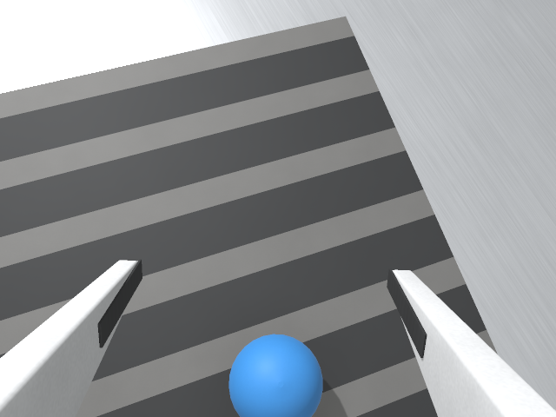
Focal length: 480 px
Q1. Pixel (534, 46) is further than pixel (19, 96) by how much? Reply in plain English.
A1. 6.5 cm behind.

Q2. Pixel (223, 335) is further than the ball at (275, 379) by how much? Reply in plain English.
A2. 5.9 cm behind.

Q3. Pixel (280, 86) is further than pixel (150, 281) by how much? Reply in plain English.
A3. 5.8 cm behind.

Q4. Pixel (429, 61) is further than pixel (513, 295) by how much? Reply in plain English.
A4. 5.7 cm behind.

